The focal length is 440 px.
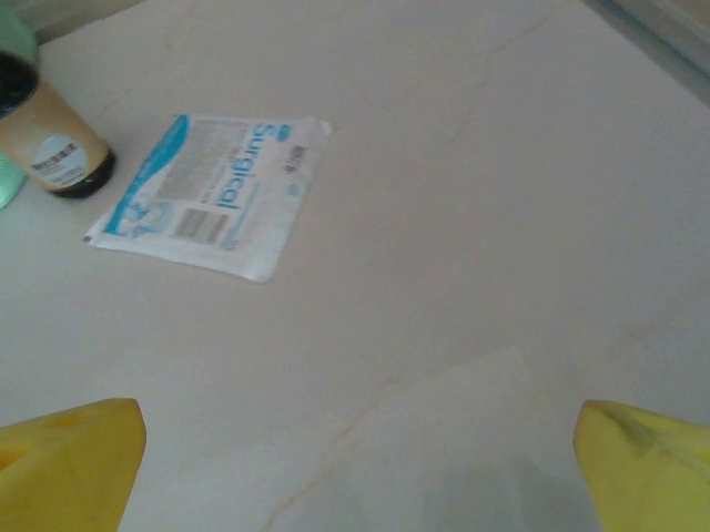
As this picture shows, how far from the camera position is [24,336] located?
0.216m

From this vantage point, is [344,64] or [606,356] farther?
[344,64]

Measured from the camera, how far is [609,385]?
0.496 feet

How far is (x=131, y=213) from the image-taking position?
0.773 feet

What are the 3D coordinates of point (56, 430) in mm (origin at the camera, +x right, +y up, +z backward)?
(-52, -29, -76)

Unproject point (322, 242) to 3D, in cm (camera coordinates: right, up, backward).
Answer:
(-1.4, 1.1, -20.4)

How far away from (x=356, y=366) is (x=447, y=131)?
12.7 cm

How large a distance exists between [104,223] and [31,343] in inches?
2.75

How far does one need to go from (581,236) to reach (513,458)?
9.3 cm

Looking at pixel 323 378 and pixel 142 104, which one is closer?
pixel 323 378

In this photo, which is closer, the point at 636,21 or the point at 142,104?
the point at 636,21

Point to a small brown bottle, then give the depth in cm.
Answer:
(50, 145), 22.4 cm

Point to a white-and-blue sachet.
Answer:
[216, 194]

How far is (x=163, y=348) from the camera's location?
0.196m

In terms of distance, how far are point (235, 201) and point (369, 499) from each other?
0.504ft

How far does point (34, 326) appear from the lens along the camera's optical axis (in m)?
0.218

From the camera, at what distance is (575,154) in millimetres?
199

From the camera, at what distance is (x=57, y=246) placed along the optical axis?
24.1 centimetres

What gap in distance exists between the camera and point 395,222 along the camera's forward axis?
201 mm
